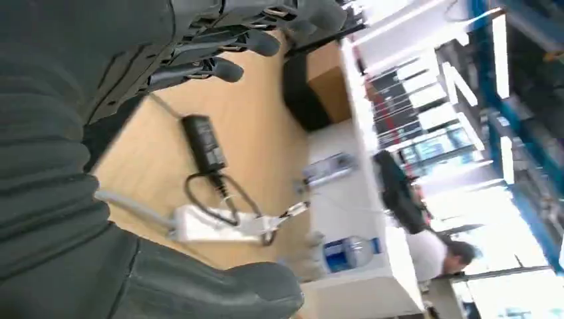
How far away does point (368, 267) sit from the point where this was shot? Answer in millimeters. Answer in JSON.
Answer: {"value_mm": 554}
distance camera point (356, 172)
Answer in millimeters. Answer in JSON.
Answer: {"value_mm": 936}
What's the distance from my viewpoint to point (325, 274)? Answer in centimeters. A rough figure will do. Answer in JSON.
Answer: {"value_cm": 57}
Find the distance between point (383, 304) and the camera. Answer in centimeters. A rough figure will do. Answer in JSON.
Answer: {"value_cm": 58}
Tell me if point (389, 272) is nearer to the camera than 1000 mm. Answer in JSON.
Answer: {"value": true}
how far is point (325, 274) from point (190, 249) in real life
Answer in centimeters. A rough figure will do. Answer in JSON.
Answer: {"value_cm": 28}
